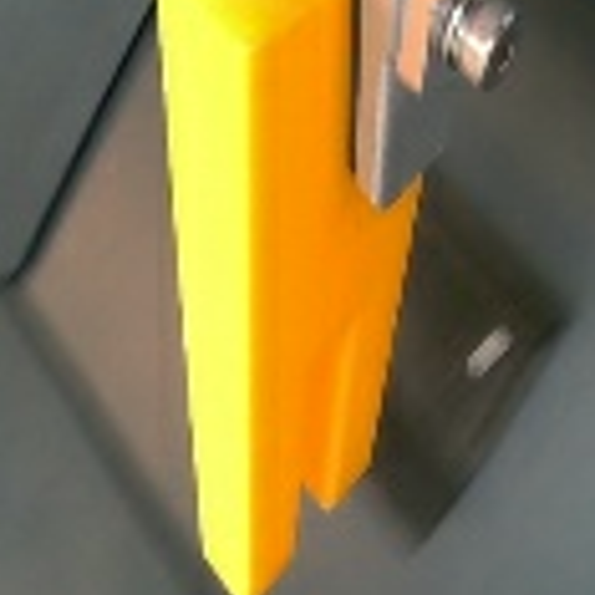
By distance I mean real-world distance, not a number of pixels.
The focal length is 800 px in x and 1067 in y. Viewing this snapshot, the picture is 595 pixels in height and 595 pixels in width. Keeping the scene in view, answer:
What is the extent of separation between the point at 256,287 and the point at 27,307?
1.426ft

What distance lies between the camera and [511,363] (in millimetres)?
389

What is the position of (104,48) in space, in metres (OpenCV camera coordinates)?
(-0.121, -0.117, 0.492)

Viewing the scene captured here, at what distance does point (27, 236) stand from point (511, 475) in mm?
330

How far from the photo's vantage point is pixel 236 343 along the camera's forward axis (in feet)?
0.510

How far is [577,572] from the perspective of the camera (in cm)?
38.1

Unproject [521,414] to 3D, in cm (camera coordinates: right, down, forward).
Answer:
(11.1, 4.3, 39.3)

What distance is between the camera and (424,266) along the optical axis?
0.409 m

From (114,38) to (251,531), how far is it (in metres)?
0.347

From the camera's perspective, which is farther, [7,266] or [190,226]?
[7,266]

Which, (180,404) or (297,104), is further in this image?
(180,404)

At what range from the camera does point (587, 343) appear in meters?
0.379

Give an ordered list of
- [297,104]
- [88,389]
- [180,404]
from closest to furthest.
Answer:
[297,104]
[180,404]
[88,389]

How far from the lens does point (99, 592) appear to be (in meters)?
0.463

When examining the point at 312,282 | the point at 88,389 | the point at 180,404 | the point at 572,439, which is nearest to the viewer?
the point at 312,282

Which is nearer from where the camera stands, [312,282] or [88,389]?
[312,282]

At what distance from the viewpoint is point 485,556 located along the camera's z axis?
40.1 cm

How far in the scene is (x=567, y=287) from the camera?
1.257 ft

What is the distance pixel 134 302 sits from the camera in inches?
19.72

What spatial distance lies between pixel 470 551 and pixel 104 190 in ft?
0.922

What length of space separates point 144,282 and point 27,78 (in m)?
0.120

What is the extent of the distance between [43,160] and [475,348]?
29.1 cm

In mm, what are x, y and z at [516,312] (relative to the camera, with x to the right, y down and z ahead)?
(107, 5, 386)
